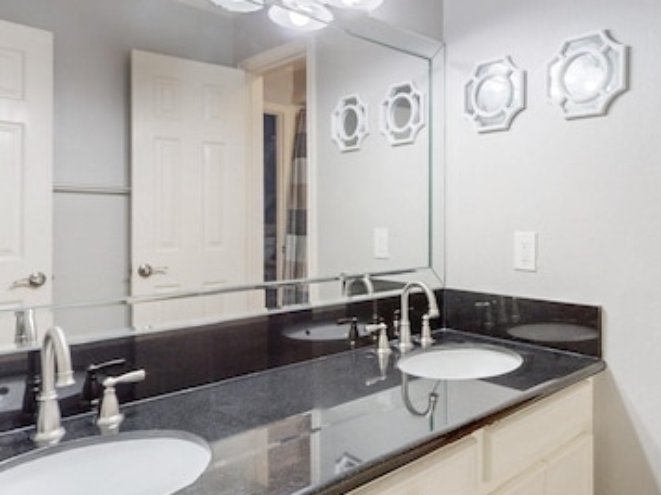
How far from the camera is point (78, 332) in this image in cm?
126

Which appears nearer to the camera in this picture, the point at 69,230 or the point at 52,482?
the point at 52,482

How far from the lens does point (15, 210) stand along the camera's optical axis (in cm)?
118

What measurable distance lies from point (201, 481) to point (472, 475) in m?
0.57

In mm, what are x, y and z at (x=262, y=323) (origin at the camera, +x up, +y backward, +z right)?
(-202, -1509, -173)

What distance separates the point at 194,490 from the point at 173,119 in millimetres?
863

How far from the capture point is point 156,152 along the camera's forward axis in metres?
1.35

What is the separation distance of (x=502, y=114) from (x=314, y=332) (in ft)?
3.04

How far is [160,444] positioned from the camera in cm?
111

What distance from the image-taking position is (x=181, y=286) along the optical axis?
1.39 meters

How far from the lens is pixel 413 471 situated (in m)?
1.03

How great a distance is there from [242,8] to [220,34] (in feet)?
0.33

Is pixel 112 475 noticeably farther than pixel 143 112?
No

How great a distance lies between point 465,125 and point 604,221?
1.98 feet

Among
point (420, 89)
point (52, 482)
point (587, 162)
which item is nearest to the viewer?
point (52, 482)

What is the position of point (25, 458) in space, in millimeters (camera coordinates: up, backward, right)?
(-361, -1033, -517)

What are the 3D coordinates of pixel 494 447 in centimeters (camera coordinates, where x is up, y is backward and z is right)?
(-45, -119, 37)

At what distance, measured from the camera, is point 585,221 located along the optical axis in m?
1.52

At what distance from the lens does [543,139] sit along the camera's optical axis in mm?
1610

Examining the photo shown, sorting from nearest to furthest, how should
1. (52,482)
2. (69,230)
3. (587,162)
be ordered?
1. (52,482)
2. (69,230)
3. (587,162)

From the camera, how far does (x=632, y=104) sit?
140cm

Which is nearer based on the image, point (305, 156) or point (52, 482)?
point (52, 482)

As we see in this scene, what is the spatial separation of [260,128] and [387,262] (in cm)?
63
